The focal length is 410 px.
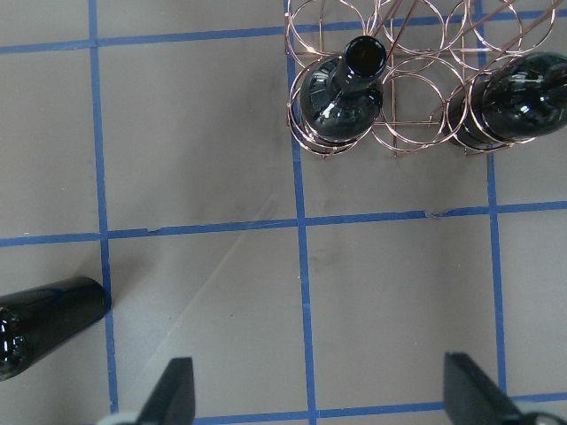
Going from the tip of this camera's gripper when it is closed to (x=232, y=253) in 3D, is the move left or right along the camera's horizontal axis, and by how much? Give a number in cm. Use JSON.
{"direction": "left", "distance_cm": 8.0}

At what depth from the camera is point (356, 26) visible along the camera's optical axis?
0.50 meters

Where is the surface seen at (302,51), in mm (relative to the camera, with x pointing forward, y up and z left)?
(503, 194, -17)

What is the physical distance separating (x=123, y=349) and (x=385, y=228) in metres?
0.36

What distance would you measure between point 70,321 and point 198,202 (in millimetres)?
188

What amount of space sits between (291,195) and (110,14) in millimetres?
316

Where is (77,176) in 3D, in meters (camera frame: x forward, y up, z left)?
(0.504, 0.041, 0.260)

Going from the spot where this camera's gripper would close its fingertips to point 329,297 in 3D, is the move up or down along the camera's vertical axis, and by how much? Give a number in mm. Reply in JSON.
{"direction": "down", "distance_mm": 48}

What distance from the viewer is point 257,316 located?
0.51 meters

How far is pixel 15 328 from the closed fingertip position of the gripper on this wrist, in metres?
0.31

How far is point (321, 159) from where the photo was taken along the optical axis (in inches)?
19.85

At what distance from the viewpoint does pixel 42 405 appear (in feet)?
1.66

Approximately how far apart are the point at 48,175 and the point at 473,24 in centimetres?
55.7

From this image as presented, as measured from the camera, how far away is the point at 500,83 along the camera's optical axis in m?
0.36

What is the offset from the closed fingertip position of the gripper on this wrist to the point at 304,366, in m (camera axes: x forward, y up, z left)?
(0.346, -0.133, -0.009)

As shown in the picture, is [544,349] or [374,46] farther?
[544,349]

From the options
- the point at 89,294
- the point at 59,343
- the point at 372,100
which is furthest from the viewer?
the point at 89,294

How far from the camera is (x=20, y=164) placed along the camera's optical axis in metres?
0.50

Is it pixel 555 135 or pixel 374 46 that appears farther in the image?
pixel 555 135

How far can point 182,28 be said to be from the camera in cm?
50.4

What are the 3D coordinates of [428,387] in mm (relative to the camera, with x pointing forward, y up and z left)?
(505, -220, -173)

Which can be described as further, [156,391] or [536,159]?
[536,159]

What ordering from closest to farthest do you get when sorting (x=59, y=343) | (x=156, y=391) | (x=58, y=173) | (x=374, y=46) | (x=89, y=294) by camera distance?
(x=156, y=391) → (x=374, y=46) → (x=59, y=343) → (x=89, y=294) → (x=58, y=173)

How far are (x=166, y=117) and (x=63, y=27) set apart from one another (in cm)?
17.0

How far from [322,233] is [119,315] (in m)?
0.27

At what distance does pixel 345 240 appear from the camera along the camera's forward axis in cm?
50.5

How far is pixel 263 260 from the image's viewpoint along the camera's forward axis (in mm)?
505
